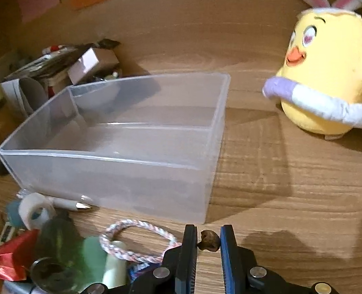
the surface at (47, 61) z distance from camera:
291 millimeters.
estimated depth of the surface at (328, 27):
164 millimeters.
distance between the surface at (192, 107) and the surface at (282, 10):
224 millimeters.
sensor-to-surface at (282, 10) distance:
261 millimeters.
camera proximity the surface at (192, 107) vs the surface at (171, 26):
The surface at (192, 107).
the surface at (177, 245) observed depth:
145 millimeters.
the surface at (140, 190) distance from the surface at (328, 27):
255 millimeters.
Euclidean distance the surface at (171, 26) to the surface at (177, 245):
342 millimeters.
